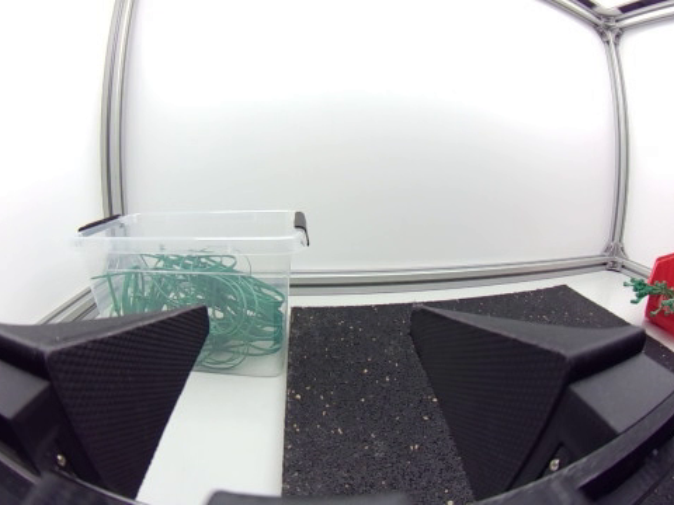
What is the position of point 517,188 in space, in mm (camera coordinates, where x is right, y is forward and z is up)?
(433, 662, 142)

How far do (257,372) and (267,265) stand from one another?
0.467 ft

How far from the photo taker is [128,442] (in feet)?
0.200

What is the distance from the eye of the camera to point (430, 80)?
576mm

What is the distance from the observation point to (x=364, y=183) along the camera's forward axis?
619 mm

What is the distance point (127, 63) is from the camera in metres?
0.482

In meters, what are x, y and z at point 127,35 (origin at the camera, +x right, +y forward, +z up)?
(-0.437, 0.446, 0.455)

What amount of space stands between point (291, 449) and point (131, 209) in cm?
58.4

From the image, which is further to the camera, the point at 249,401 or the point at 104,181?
the point at 104,181

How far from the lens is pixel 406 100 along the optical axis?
22.94 inches

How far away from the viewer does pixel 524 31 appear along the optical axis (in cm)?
55.7

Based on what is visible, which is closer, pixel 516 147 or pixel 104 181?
pixel 104 181

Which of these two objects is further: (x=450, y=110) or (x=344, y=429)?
(x=450, y=110)

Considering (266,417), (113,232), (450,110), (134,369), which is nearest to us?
(134,369)

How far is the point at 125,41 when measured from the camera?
44.5 cm

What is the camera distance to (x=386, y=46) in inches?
21.55

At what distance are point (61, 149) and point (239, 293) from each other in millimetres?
413

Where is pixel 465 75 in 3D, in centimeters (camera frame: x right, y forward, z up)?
(29.1, 57.9, 37.9)

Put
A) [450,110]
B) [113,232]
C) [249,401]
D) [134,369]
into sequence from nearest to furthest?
[134,369]
[249,401]
[113,232]
[450,110]

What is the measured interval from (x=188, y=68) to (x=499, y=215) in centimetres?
75.1

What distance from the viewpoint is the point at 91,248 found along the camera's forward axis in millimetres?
281

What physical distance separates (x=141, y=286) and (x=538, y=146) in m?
0.845

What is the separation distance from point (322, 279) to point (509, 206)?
1.530 feet
